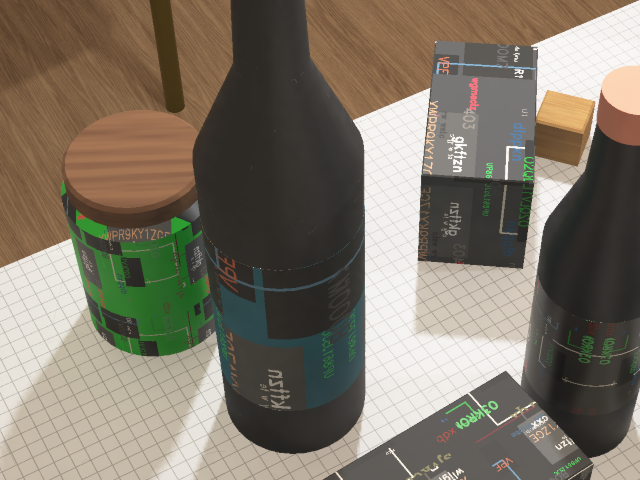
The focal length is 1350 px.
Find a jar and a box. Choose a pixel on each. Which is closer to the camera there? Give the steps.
Jar: pixel (139, 231), depth ≈ 67.6 cm
Box: pixel (479, 155), depth ≈ 74.9 cm
Depths: 67.6 < 74.9
Closer to the camera: jar
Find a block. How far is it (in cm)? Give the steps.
Position in the image: (563, 127)
Edges: (554, 160), (570, 95)
Span in the image = sqrt((570 - 554)^2 + (160 - 95)^2) = 67 px
Physical span ≈ 4.1 cm
Depth = focal length * physical span / span in the image = 1350 * 4.1 / 67 = 82.6 cm
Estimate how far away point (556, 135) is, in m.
0.83
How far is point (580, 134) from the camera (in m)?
0.82
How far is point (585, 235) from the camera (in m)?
0.59
